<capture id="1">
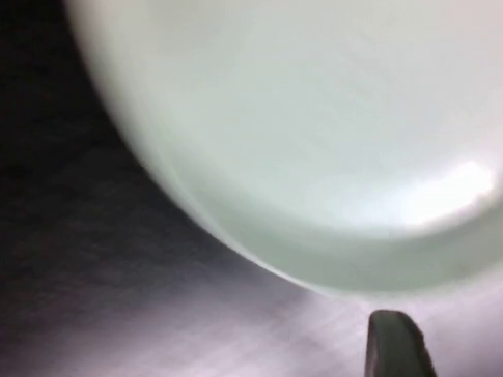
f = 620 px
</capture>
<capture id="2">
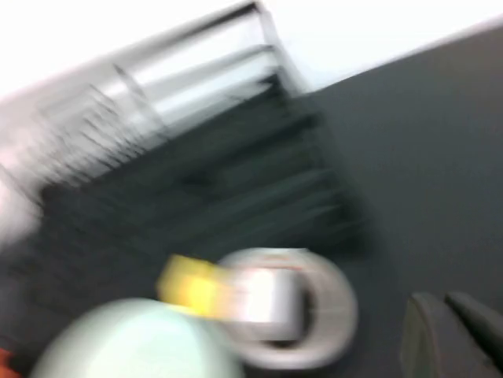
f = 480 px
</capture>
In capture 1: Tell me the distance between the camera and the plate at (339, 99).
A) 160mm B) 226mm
B) 226mm
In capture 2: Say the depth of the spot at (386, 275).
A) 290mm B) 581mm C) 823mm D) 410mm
D) 410mm
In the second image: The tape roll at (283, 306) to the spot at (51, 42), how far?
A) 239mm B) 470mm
B) 470mm
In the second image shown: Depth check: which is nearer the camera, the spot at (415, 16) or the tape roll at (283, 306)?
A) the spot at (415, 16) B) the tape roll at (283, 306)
B) the tape roll at (283, 306)
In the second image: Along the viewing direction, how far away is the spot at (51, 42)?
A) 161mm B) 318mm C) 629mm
C) 629mm
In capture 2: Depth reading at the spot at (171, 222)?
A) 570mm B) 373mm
A) 570mm
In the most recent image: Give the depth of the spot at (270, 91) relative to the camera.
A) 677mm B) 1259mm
A) 677mm
